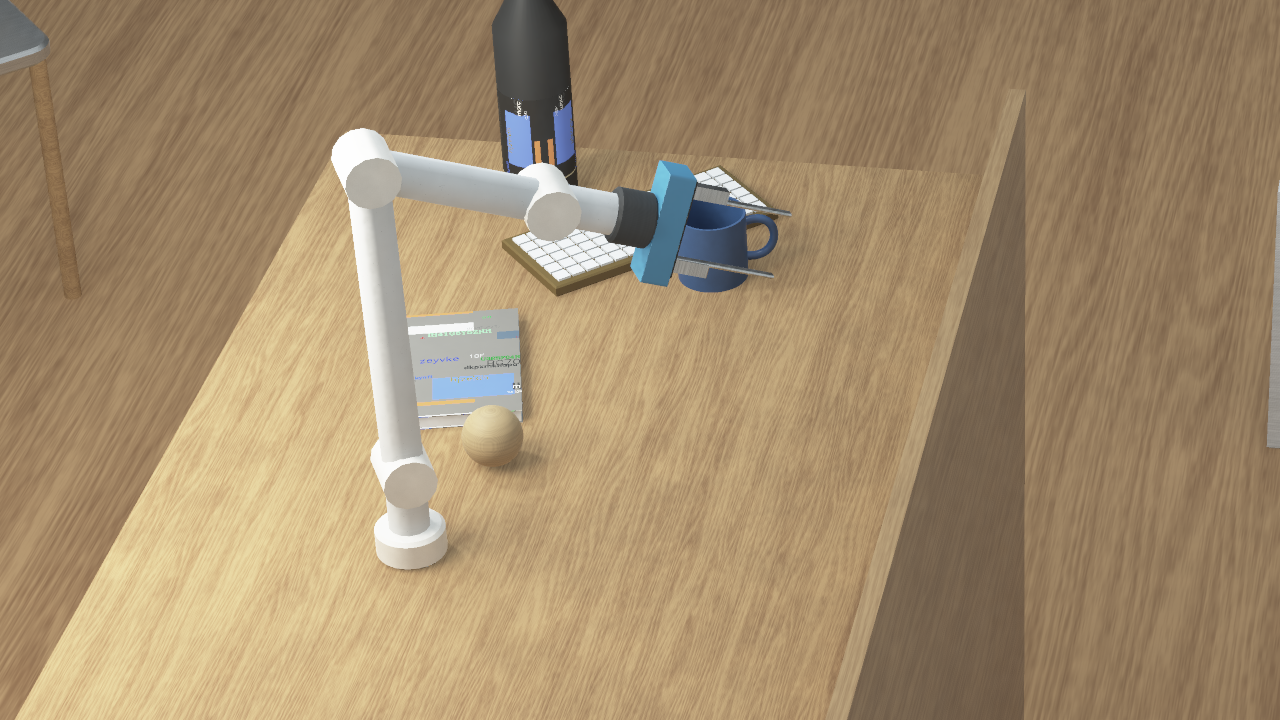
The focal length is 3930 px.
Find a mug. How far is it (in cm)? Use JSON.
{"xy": [721, 243], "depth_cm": 448.0}
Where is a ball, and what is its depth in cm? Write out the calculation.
Pixel: (492, 435)
Edges: (462, 429), (522, 441)
Apparent size = sqrt((522 - 462)**2 + (441 - 429)**2) = 61 px
True size ~ 6.5 cm
Depth = focal length * true size / apparent size = 3930 * 6.5 / 61 = 418.8 cm
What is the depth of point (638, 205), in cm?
397.6
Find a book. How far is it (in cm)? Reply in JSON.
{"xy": [465, 364], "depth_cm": 438.4}
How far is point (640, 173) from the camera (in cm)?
474.9
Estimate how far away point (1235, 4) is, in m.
6.937
